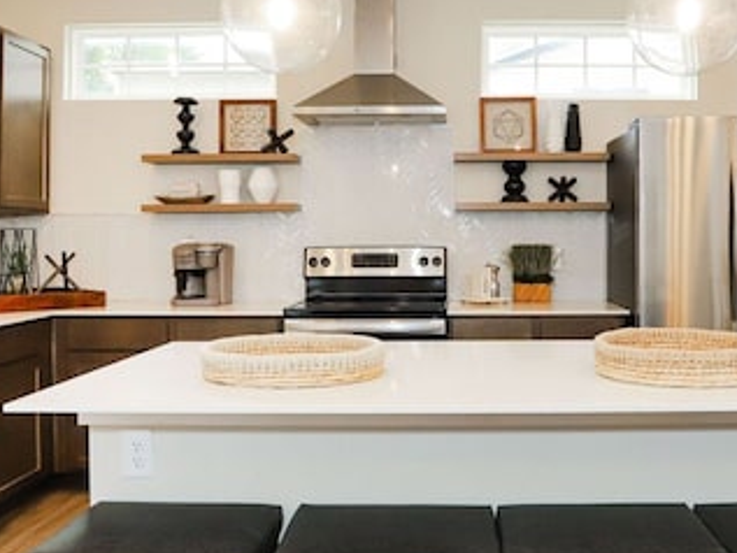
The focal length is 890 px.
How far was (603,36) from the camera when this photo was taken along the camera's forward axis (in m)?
4.85

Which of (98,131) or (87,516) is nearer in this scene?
(87,516)

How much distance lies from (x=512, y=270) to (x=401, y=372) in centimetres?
258

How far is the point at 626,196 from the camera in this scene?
13.8ft

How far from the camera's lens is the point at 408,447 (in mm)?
2123

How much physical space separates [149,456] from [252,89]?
10.5ft

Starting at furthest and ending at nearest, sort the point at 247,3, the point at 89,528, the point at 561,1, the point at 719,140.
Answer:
the point at 561,1 → the point at 719,140 → the point at 247,3 → the point at 89,528

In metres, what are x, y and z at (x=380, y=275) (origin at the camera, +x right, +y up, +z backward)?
(0.07, 0.01, -4.60)

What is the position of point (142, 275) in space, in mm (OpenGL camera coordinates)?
(-1233, 6, -5037)

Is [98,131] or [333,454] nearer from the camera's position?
[333,454]

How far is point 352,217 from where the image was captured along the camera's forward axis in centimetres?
487

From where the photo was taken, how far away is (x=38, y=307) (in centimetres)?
444

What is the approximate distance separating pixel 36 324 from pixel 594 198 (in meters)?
2.87

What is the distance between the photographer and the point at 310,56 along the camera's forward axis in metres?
2.28

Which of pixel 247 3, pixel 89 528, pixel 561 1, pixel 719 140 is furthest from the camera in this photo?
pixel 561 1

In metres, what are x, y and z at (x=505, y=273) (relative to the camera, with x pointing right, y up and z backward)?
(0.75, 0.02, -4.78)

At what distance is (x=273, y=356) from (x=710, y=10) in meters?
1.36

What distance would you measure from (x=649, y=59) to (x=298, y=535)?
4.84ft

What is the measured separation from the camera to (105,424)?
6.99 feet

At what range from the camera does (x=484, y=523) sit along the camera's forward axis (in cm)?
184

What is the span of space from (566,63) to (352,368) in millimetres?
3331

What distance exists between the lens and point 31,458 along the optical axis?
167 inches
